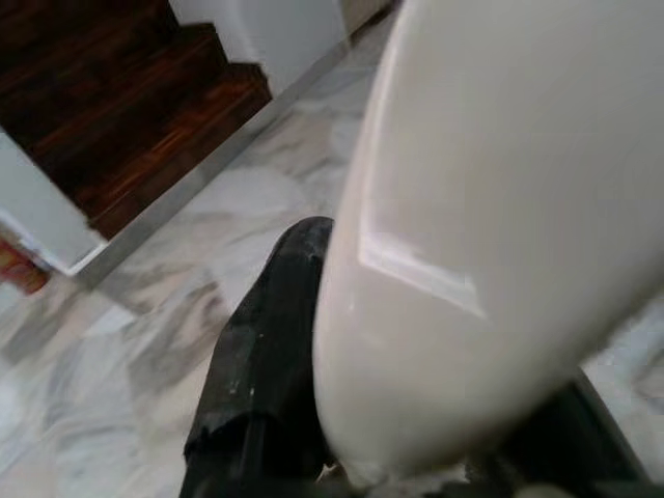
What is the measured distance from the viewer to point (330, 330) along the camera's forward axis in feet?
0.22

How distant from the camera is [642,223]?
0.162 ft

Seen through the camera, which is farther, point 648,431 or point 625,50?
point 648,431

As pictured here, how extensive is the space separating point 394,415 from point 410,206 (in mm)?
31

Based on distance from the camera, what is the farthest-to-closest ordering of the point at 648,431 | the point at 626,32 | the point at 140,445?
1. the point at 140,445
2. the point at 648,431
3. the point at 626,32

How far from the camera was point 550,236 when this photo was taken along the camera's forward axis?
2.02 inches

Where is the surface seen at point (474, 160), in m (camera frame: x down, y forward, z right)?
(-0.010, 0.052, 0.018)

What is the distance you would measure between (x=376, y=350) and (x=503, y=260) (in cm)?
2.1

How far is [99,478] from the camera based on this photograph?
0.89 metres

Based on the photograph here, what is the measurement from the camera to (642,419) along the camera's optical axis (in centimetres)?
76.3

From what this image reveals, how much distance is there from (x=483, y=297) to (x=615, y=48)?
1.27 inches

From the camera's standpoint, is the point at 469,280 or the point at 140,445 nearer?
the point at 469,280

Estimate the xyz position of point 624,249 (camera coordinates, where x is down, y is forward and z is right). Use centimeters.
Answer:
(0.1, 5.0, 3.5)

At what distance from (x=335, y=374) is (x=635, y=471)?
1.93 inches

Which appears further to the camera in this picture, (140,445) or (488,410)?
(140,445)

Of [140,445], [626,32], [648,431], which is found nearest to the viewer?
[626,32]

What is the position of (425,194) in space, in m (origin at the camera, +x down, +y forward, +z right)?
(-0.007, 0.056, 0.012)

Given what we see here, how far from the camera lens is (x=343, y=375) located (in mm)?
65

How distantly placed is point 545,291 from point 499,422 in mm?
21

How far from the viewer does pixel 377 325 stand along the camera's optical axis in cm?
6.0

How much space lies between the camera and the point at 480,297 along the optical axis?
2.18 inches

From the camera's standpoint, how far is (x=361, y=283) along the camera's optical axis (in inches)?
2.41
